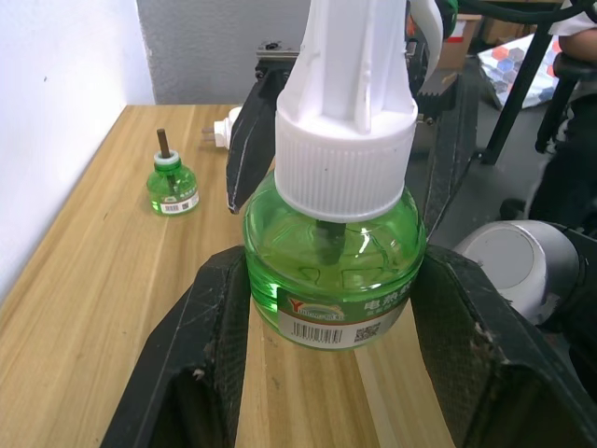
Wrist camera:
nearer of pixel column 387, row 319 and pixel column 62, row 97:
pixel column 387, row 319
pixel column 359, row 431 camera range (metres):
0.19
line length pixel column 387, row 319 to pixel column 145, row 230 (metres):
0.27
